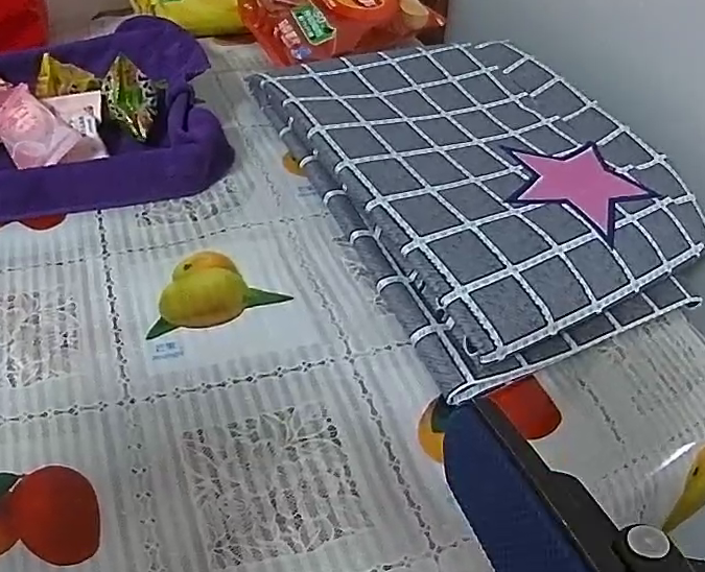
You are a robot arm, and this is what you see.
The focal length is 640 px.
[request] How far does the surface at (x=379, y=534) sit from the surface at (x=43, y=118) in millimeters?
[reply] approx 368 mm
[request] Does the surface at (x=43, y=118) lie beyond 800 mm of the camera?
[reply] no
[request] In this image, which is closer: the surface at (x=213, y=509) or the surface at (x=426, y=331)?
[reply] The surface at (x=213, y=509) is the nearer one.
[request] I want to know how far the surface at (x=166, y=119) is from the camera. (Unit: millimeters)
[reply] That's 484 mm.
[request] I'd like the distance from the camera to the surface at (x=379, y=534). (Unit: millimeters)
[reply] 289 mm, roughly.
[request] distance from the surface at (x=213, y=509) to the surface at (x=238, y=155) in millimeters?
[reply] About 286 mm, straight-line.
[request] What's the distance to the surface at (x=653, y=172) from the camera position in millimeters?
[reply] The camera is 466 mm from the surface at (x=653, y=172).
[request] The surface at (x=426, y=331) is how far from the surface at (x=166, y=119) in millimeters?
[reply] About 275 mm, straight-line.
